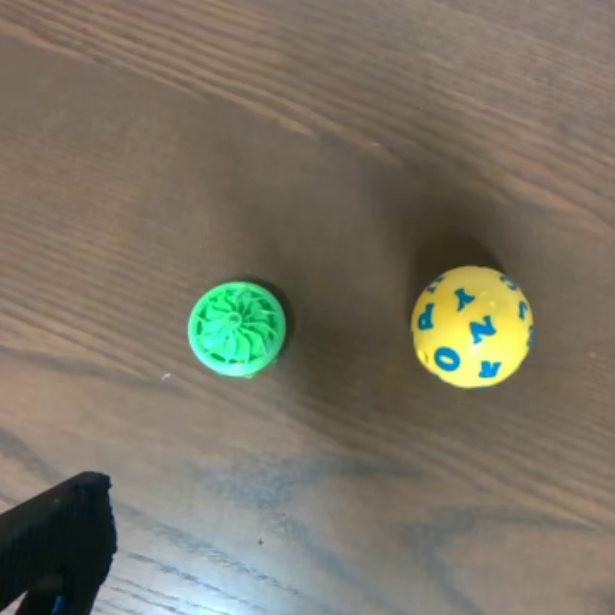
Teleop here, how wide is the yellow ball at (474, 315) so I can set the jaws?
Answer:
The real-world width of the yellow ball at (474, 315) is close to 2.4 inches.
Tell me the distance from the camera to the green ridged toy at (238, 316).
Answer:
The depth of the green ridged toy at (238, 316) is 11.7 inches.
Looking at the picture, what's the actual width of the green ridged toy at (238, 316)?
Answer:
The green ridged toy at (238, 316) is approximately 2.0 inches in width.
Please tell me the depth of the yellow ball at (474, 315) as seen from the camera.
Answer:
The distance from the camera to the yellow ball at (474, 315) is 10.7 inches.
